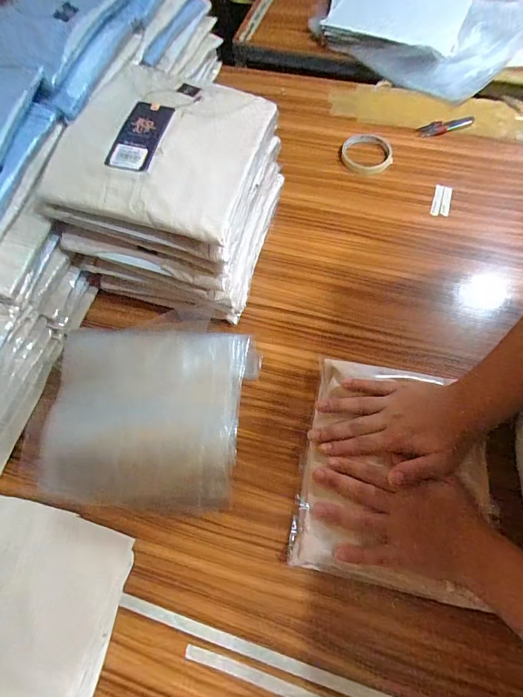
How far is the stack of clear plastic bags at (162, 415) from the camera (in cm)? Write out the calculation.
Edge pixels: (39, 434), (237, 434)
Real size across the view ≈ 25.9 cm
Size in the image = 237 - 39 = 198 px
Focal length ≈ 370 px
Distance from the camera = focal length * real size / size in the image = 370 * 25.9 / 198 = 48.4 cm
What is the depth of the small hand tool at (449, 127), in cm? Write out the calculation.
Edge pixels: (418, 133), (474, 119)
Real size across the view ≈ 10.6 cm
Size in the image = sqrt((474 - 418)^2 + (133 - 119)^2) = 58 px
Distance from the camera = focal length * real size / size in the image = 370 * 10.6 / 58 = 67.6 cm
